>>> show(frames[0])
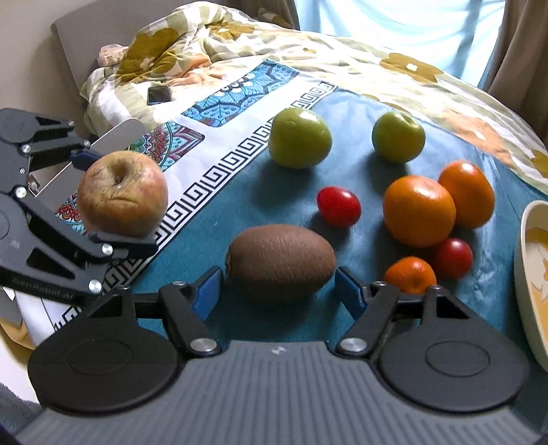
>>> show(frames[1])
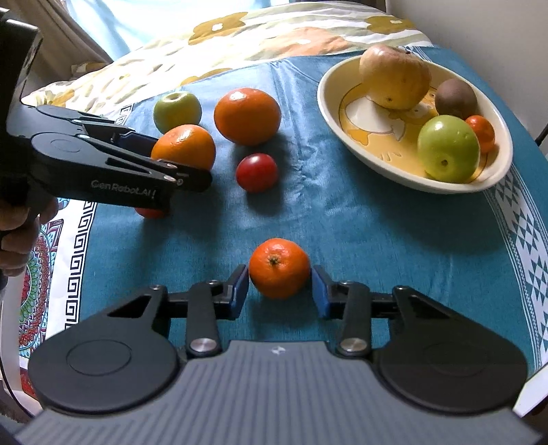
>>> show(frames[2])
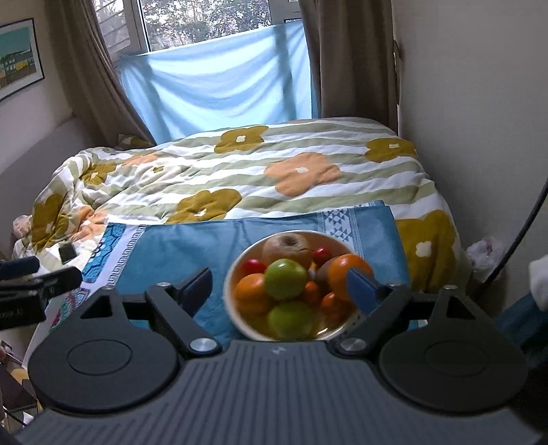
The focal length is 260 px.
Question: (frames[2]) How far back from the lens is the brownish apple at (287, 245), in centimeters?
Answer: 35.3

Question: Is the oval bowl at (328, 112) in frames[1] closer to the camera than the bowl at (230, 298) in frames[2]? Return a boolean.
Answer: true

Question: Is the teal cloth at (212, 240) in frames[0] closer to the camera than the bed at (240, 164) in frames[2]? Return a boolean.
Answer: true

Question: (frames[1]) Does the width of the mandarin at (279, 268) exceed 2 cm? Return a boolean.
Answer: true

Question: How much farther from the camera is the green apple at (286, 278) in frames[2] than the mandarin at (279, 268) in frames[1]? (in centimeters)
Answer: 16.7

